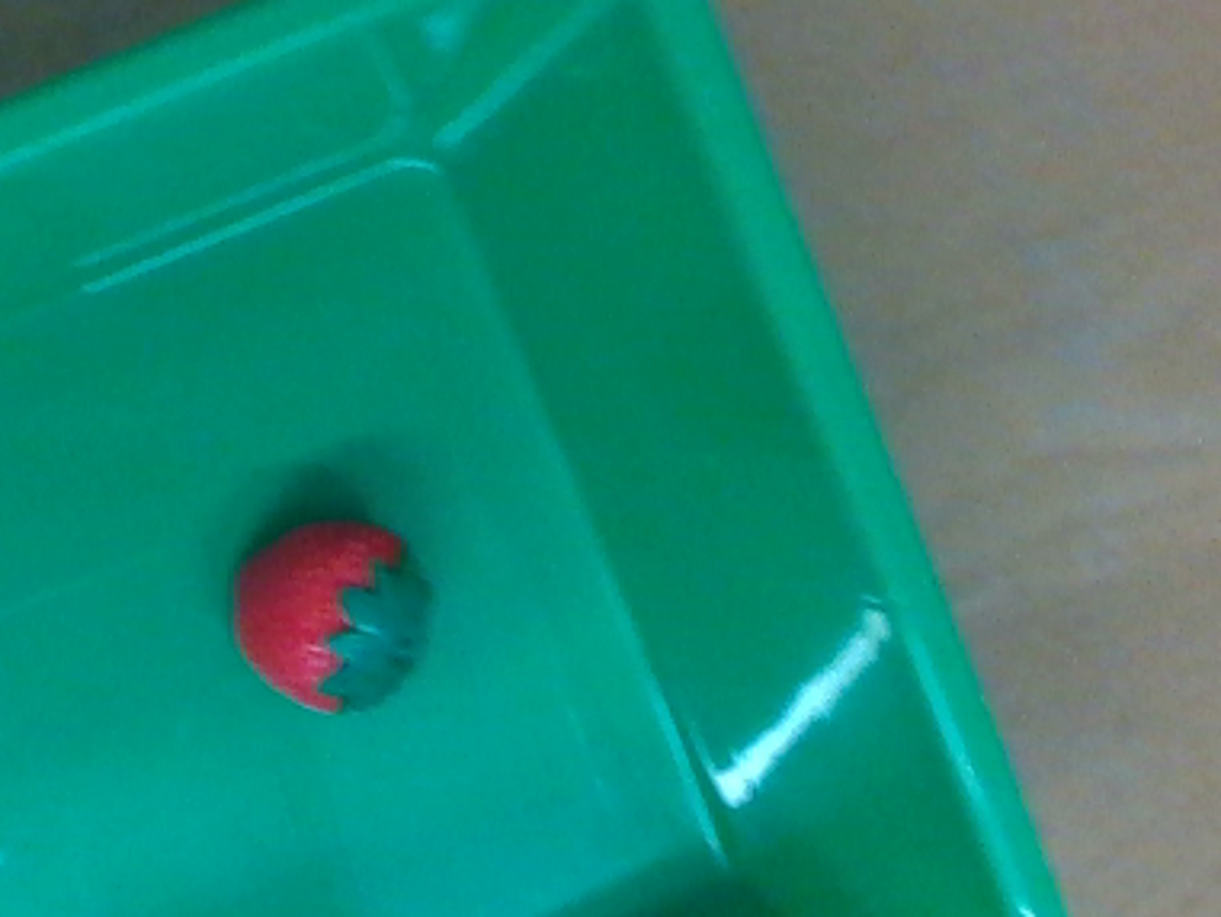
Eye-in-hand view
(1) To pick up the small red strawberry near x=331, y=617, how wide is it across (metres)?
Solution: 0.029
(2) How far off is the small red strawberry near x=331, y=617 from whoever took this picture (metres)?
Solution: 0.294
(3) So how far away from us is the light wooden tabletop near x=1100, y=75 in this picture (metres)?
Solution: 0.311
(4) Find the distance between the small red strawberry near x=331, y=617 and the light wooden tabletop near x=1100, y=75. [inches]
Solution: 5.9
